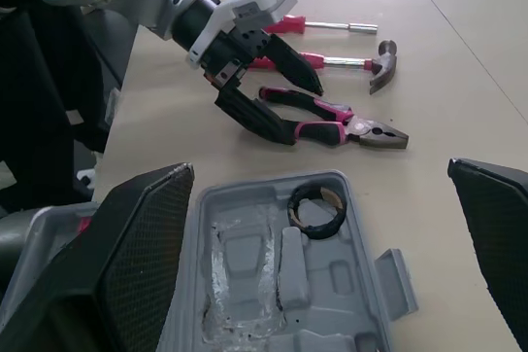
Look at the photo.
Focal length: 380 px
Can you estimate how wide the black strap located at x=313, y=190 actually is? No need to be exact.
Just about 4 cm.

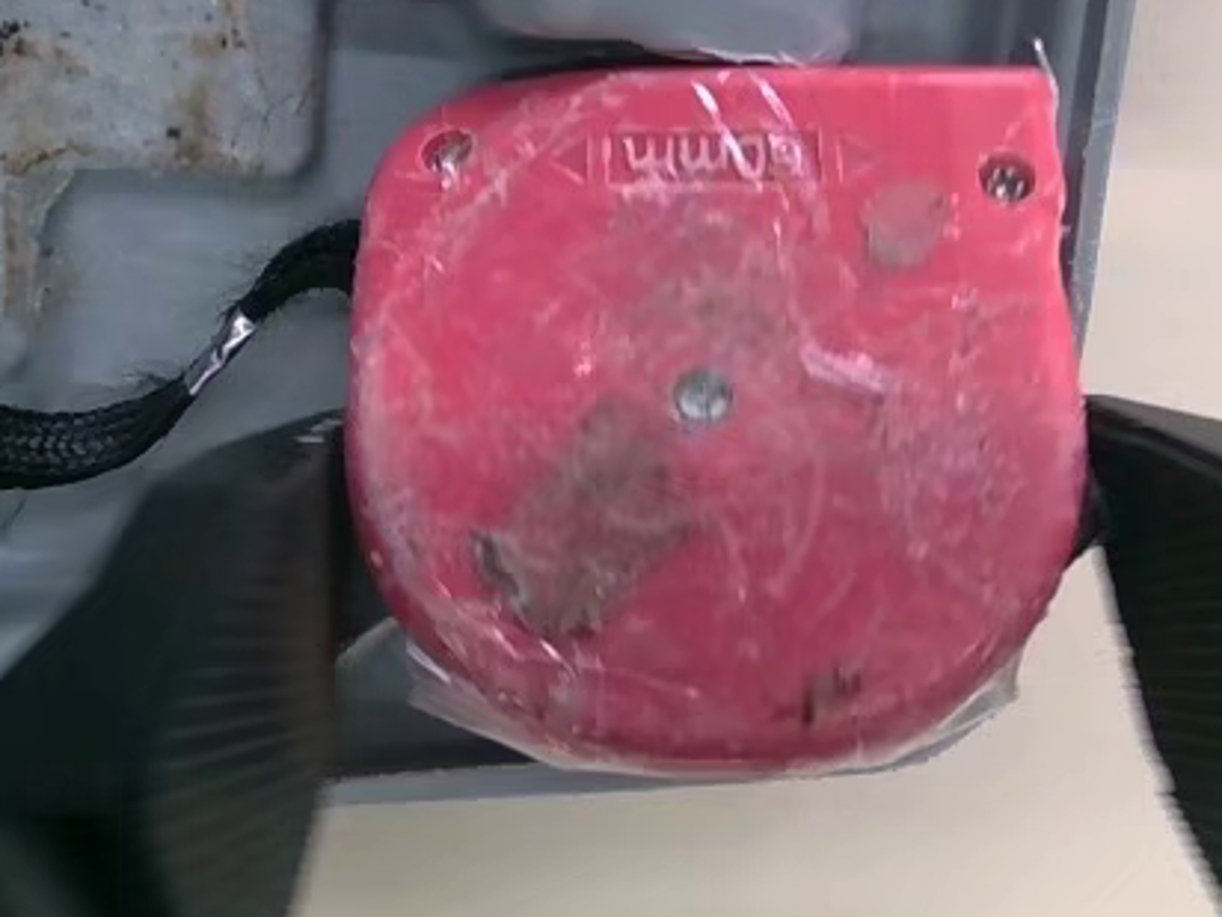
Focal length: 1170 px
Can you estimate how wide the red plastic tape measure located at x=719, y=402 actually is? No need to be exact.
Just about 6 cm.

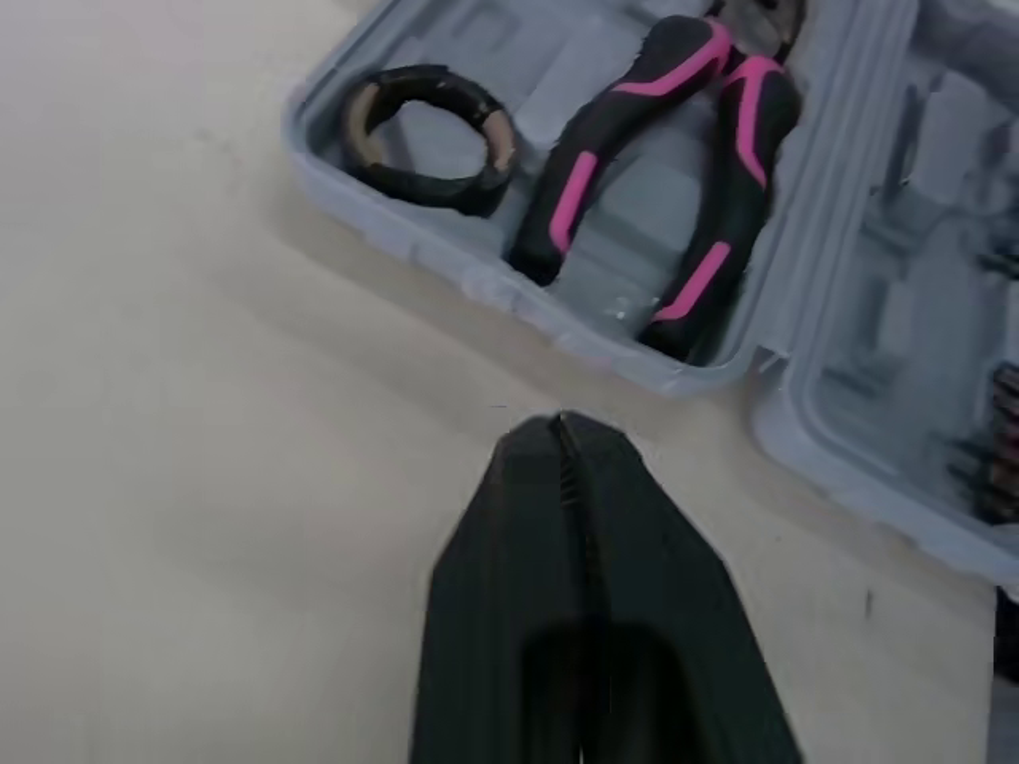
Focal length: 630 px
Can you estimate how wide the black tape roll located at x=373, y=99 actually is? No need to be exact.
Just about 4 cm.

